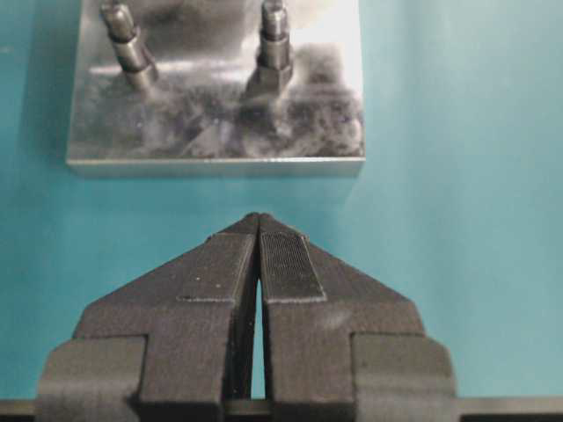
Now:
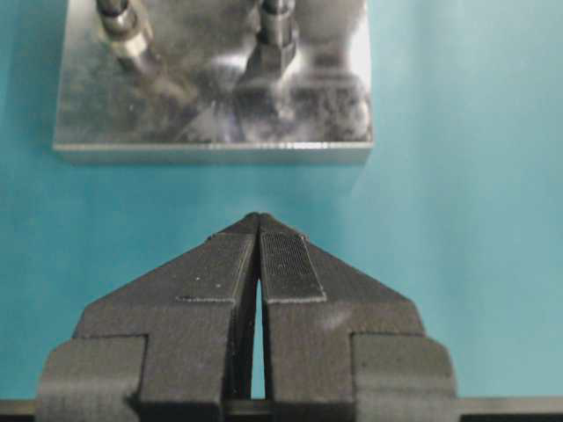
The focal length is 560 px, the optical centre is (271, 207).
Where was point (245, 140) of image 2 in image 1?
[246, 155]
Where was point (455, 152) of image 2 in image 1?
[442, 166]
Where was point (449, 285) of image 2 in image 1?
[437, 290]
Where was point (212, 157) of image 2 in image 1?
[214, 171]
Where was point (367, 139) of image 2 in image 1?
[359, 154]
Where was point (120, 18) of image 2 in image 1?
[129, 44]
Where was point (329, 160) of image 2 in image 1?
[324, 173]
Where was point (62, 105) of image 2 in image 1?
[74, 122]
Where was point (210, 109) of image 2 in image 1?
[213, 126]
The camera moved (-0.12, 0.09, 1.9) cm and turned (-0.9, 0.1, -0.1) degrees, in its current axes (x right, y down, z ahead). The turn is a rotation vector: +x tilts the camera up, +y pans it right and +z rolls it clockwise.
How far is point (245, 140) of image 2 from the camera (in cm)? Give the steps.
Match in image 1: (246, 155)
Lens distortion: small
Without the rotation = (246, 155) rotated by (0.9, -0.1, 0.1) degrees = (245, 146)
Disparity in y = 146 - 140 = 6 px, too small to triangulate
Depth: about 26.2 cm
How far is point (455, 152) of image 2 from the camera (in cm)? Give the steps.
Match in image 1: (442, 166)
Lens distortion: small
Without the rotation = (442, 166) rotated by (0.9, -0.1, 0.1) degrees = (441, 157)
Disparity in x = 441 - 455 = -14 px
Pixels from centre = 441 - 271 = 170 px
Depth = (focal length * move right - pixels from centre * move ahead) / disparity = (560 * (-0.12) - 170 * 1.9) / (-14) = (-67.2 - 323) / (-14) = -390.2 / (-14) = 27.9 cm
